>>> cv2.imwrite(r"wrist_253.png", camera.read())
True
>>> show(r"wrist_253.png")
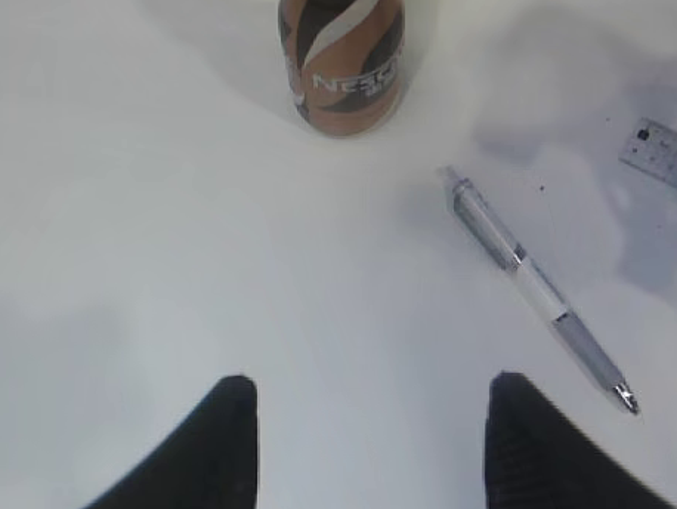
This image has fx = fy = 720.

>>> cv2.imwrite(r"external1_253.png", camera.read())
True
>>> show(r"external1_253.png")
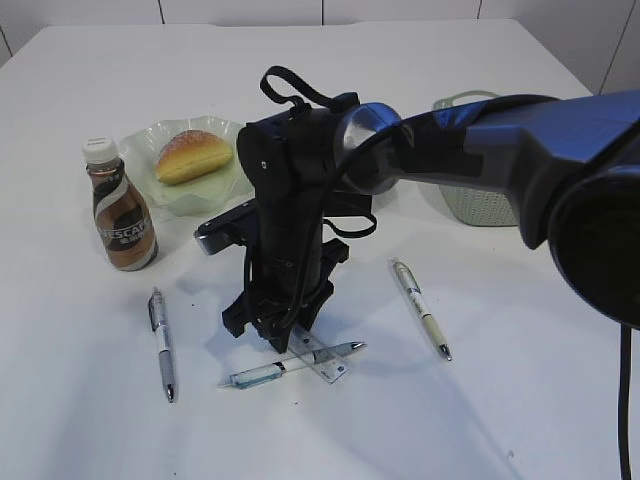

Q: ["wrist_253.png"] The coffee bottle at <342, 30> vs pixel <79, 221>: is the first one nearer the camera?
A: Yes
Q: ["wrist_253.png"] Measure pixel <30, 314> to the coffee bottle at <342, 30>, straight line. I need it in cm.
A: 20.9
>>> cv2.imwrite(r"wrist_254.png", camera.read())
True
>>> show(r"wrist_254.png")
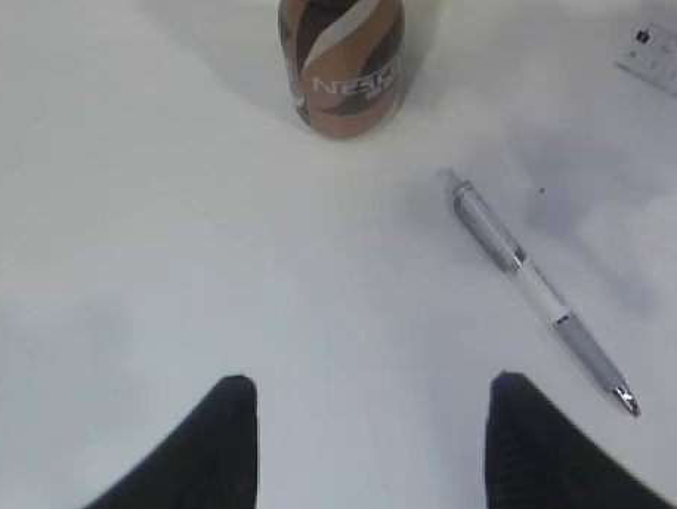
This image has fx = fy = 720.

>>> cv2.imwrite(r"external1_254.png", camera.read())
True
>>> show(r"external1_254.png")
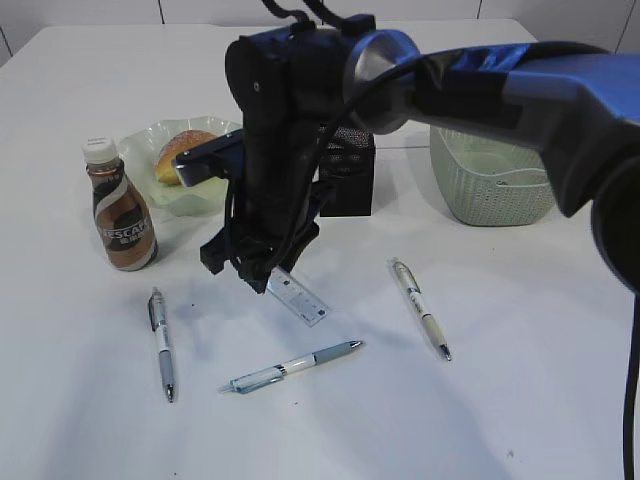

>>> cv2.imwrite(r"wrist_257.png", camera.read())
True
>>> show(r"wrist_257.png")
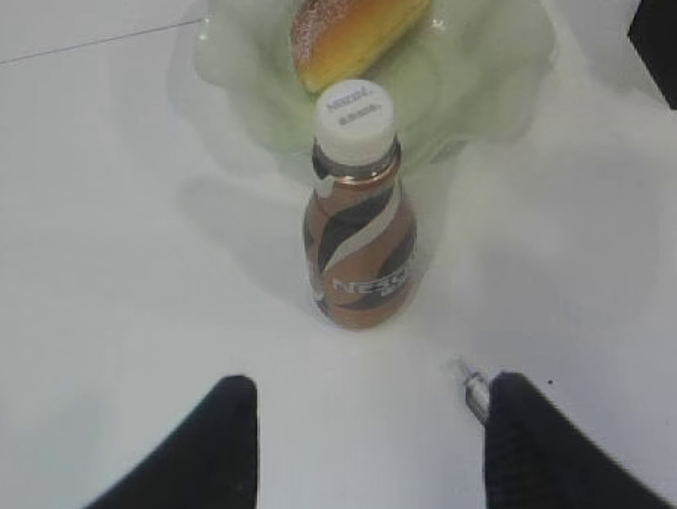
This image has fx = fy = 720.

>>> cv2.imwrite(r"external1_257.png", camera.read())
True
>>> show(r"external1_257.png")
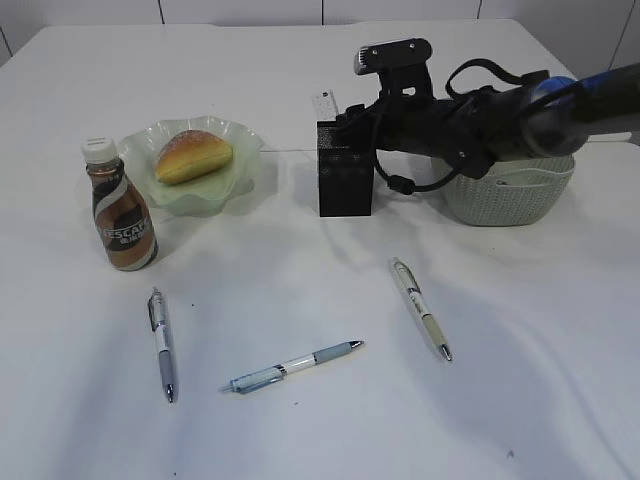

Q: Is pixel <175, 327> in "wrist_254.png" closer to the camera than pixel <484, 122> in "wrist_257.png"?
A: Yes
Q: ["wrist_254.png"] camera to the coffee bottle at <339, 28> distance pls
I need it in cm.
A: 29.3
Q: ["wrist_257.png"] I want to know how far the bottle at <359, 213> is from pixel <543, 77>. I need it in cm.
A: 24.4
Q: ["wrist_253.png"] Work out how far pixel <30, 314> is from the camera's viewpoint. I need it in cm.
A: 36.7
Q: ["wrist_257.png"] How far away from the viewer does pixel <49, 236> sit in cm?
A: 45.0
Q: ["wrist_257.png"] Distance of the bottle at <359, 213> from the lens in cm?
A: 31.3
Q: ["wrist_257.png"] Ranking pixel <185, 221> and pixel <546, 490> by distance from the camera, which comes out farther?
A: pixel <185, 221>
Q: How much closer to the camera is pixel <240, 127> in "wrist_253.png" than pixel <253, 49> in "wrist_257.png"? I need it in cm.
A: 8.9
